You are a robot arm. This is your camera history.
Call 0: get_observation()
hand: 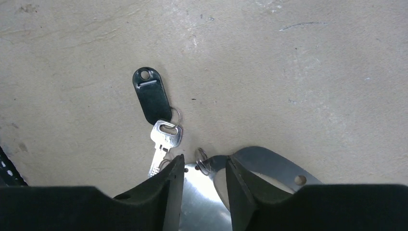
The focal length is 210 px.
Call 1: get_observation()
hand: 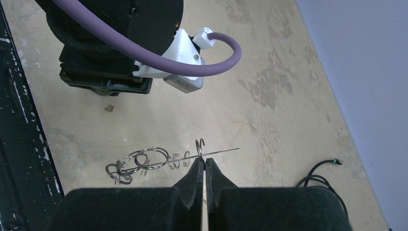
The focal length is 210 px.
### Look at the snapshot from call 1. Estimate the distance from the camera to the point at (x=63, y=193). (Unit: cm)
28.0

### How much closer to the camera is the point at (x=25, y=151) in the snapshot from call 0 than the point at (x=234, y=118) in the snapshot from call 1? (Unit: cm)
25.9

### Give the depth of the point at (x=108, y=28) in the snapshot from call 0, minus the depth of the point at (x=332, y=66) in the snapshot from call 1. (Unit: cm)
-47.9

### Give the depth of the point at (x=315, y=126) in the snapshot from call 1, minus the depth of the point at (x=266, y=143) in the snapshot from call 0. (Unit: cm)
39.1

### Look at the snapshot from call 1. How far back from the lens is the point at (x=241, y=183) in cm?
41.3

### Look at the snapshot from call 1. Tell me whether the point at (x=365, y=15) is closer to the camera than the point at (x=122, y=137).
No.

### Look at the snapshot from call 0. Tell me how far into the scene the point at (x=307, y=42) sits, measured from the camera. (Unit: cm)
15.8

